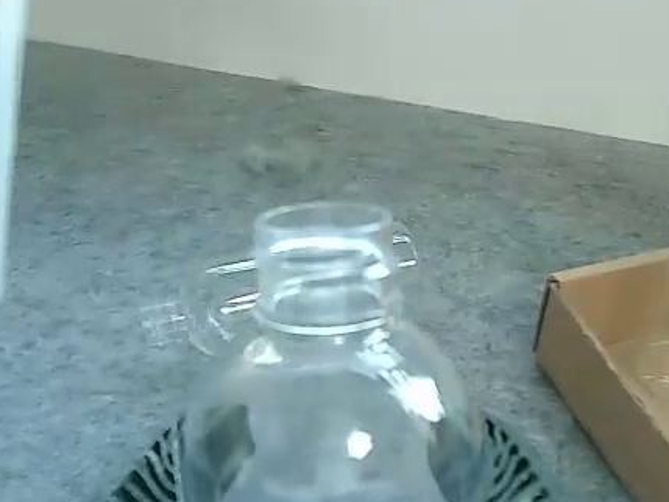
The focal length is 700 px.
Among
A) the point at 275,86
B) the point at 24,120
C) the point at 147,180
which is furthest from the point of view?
the point at 275,86

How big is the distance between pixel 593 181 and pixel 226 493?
346 mm

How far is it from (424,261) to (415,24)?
0.180 m

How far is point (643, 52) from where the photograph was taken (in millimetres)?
402

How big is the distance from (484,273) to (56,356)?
19.2cm

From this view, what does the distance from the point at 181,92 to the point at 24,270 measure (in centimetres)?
19.5

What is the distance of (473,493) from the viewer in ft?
0.324

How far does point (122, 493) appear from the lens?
0.092 m

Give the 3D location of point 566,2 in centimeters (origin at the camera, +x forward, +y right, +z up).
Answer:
(40.2, 13.2, 14.1)

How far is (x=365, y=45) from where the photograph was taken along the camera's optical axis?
46.6 cm

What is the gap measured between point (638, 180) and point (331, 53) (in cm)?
21.4

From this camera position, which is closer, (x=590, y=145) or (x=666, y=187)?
(x=666, y=187)

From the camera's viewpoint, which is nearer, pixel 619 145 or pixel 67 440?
pixel 67 440

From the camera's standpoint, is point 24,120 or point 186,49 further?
point 186,49

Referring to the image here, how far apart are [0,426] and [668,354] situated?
260 millimetres

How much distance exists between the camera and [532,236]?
1.158 ft

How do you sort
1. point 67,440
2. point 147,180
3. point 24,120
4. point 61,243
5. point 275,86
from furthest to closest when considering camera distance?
point 275,86
point 24,120
point 147,180
point 61,243
point 67,440

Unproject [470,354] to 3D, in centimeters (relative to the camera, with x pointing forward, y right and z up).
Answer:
(28.8, 5.6, -4.3)

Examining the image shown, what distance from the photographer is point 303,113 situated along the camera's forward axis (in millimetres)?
466

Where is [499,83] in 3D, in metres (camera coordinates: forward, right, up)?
(0.445, 0.104, 0.105)

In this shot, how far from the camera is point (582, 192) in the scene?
1.261 ft

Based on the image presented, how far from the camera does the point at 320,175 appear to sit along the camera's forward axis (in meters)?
0.404

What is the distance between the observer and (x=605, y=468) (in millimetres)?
241
